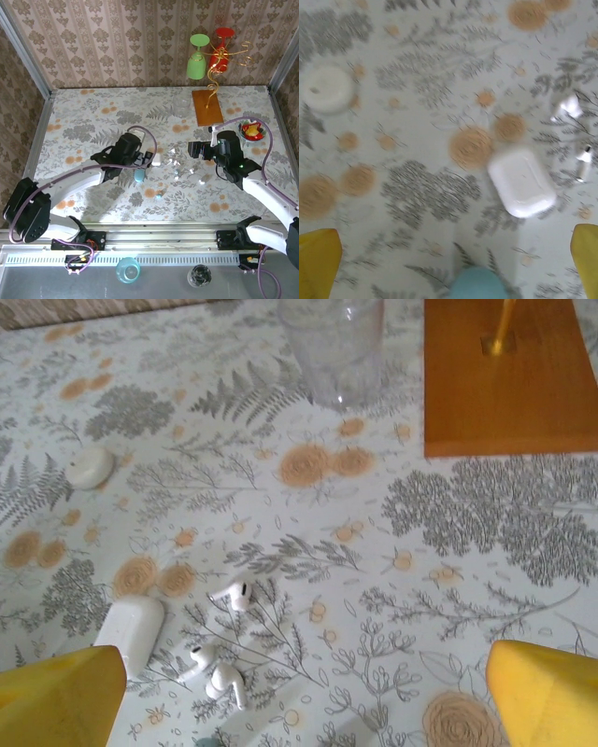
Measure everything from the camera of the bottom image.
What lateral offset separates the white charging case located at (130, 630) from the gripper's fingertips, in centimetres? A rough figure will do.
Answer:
12 centimetres left
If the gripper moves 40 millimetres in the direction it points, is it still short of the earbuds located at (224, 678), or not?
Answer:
Yes
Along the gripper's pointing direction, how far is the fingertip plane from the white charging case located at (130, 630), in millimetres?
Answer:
133 millimetres
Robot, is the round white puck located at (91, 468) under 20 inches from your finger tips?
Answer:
Yes
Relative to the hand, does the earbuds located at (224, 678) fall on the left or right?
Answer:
Left
